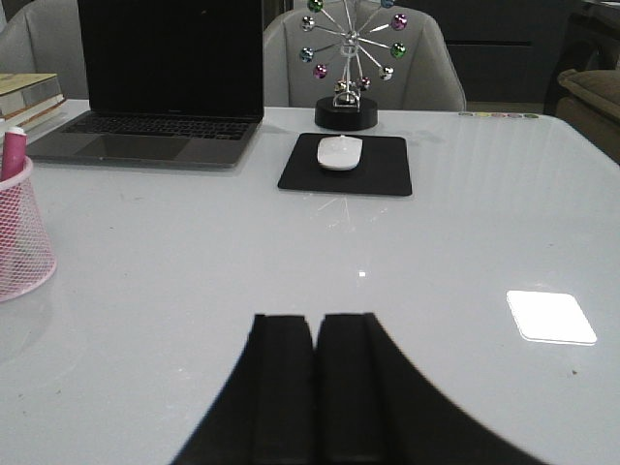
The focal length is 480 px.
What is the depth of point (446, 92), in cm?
90.9
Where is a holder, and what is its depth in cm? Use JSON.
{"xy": [26, 257], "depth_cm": 39.7}
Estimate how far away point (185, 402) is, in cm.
30.8
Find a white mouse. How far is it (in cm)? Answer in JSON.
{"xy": [339, 152], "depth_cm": 62.8}
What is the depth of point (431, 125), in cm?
79.6
